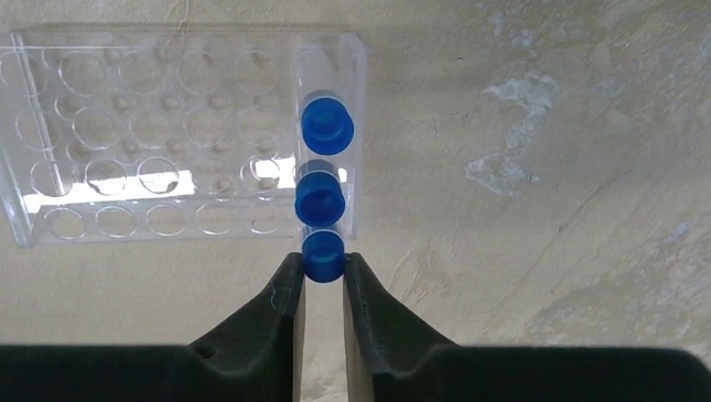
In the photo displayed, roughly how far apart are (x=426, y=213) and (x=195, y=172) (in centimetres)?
11.0

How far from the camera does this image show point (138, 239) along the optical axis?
22.0cm

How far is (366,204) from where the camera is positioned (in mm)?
229

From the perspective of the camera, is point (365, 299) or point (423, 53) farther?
point (423, 53)

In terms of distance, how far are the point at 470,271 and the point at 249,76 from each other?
15.0 cm

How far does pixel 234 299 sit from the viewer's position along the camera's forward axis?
244 millimetres

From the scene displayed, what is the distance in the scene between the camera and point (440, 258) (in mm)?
250

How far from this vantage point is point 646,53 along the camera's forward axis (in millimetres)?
213

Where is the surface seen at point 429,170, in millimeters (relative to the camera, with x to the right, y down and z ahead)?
(34, -14, 225)

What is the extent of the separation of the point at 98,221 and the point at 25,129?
4.9 centimetres

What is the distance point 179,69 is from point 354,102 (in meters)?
0.072

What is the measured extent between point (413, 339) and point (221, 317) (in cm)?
19.0

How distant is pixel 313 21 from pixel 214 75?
45 mm

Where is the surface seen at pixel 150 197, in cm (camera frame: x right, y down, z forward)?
(-9.3, -0.2, 21.2)

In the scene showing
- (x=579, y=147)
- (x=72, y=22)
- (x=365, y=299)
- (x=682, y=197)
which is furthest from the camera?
(x=682, y=197)

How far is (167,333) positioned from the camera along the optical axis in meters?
0.249

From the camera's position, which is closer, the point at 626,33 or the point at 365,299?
the point at 365,299

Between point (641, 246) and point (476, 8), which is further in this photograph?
point (641, 246)

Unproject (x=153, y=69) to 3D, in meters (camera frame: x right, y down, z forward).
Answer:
(-0.080, -0.052, 0.187)

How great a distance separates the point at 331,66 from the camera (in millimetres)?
196

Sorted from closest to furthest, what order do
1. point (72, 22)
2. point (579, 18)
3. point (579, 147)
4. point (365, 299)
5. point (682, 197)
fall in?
1. point (365, 299)
2. point (72, 22)
3. point (579, 18)
4. point (579, 147)
5. point (682, 197)

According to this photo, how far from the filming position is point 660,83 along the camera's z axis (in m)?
0.220

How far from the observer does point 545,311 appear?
0.278m
